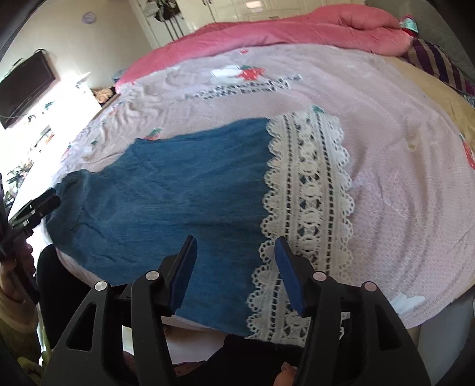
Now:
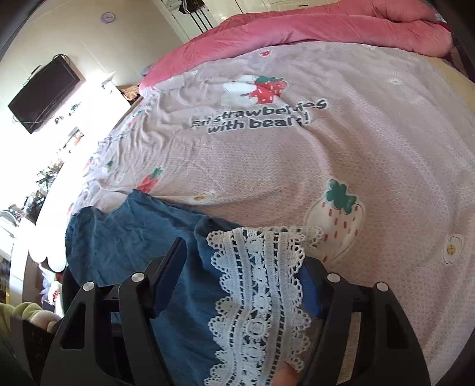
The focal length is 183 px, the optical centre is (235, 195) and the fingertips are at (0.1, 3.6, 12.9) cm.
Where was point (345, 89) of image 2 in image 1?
[313, 70]
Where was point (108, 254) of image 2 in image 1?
[105, 197]
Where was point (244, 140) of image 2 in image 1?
[240, 99]
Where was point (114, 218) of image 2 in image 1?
[112, 167]
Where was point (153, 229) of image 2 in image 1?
[164, 157]
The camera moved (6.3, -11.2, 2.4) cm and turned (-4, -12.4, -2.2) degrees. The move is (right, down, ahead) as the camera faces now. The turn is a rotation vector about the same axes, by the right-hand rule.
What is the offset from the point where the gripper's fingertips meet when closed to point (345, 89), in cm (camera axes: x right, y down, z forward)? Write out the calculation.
Same point in image 1: (313, 70)
Lens distortion: too large to triangulate
Estimated depth ≈ 20.6 cm
Right of the camera ≈ 16.6 cm
Down from the camera ≈ -16.1 cm
From the fingertips = (right, down, depth) - fingertips = (16.6, -16.1, 20.6) - (0.1, 3.6, 12.9) = (16.5, -19.7, 7.7) cm
Would closing now pinch that exact spot? no
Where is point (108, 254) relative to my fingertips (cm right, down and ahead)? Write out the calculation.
Same point in image 1: (105, 197)
Lens distortion: too large to triangulate
Estimated depth ≈ 23.1 cm
Right of the camera ≈ -20.6 cm
Down from the camera ≈ 9.5 cm
From the fingertips = (right, down, depth) - fingertips = (-20.6, 9.5, 23.1) - (0.1, 3.6, 12.9) = (-20.7, 5.9, 10.2) cm
Would closing now pinch that exact spot? no
